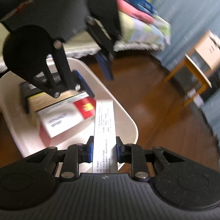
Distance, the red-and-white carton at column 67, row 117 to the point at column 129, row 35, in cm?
77.6 cm

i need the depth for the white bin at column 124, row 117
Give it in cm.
29.6 cm

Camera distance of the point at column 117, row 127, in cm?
31.8 cm

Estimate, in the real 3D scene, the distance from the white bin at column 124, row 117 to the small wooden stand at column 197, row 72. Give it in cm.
118.2 cm

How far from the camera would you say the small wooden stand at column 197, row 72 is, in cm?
101.5 cm

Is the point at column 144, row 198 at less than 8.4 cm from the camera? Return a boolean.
true

